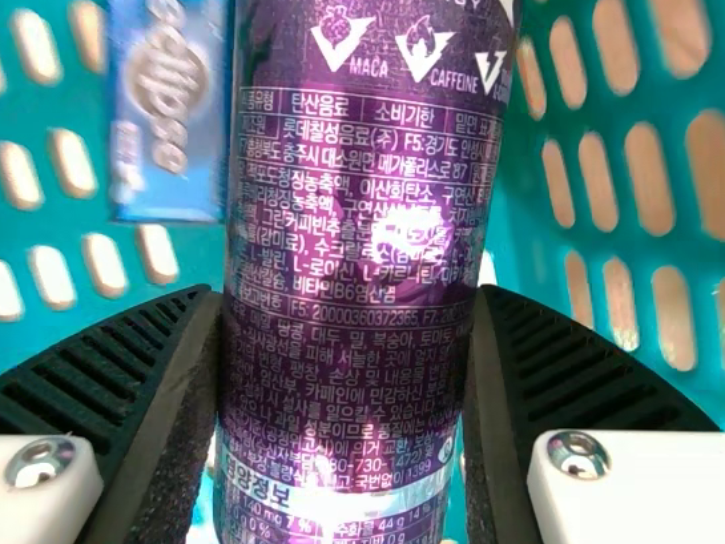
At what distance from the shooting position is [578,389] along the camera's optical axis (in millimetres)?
84

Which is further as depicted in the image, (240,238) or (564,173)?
(564,173)

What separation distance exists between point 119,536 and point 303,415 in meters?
0.039

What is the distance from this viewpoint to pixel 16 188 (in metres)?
0.174

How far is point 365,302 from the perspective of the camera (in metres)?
0.093

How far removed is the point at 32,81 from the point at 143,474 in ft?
0.499

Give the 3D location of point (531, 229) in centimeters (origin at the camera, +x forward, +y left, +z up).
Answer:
(17.0, -5.6, 1.4)

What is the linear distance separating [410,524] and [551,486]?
0.183 feet

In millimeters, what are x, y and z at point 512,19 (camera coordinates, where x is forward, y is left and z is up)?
(94, -28, 47)

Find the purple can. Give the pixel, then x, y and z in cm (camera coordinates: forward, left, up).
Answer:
(353, 209), at (9.0, 0.2, 1.1)

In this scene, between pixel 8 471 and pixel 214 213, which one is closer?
pixel 8 471

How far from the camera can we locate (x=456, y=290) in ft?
0.330

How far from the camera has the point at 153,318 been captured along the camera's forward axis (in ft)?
0.355

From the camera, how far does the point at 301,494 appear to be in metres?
0.102

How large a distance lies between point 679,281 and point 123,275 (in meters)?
0.169

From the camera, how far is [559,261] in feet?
0.531

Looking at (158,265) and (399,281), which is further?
(158,265)

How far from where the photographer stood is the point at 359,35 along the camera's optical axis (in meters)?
0.083

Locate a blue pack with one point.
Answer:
(168, 89)
